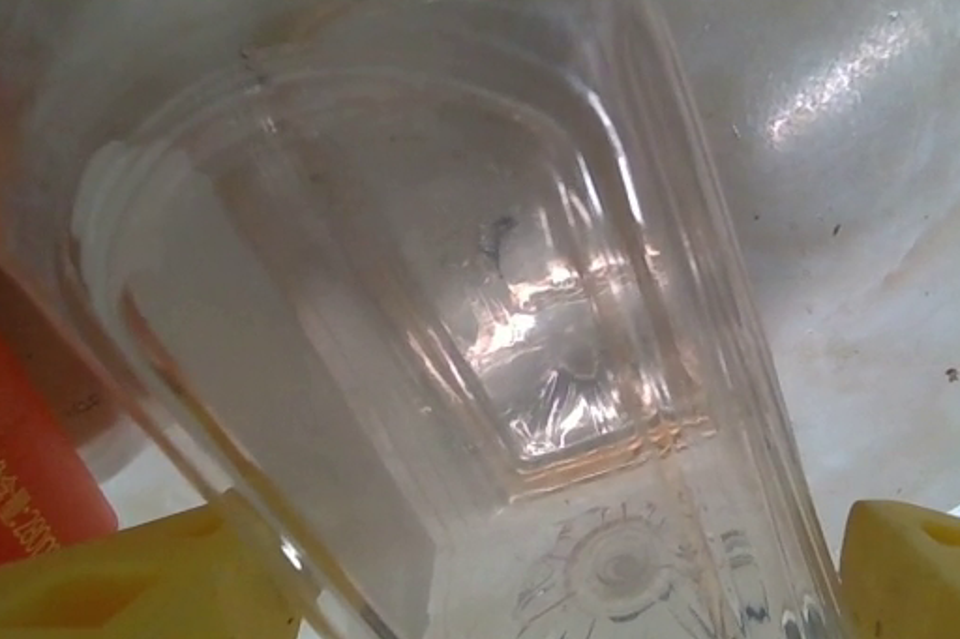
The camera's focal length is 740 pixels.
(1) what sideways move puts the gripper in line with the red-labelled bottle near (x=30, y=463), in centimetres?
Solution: 7.0 left
